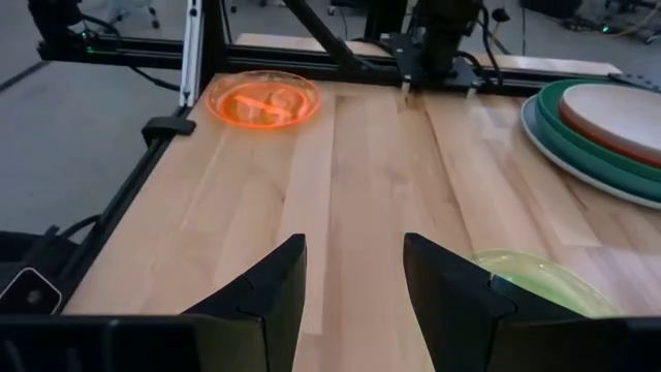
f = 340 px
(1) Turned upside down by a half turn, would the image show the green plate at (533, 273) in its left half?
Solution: yes
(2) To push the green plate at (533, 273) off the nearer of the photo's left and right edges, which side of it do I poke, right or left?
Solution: left
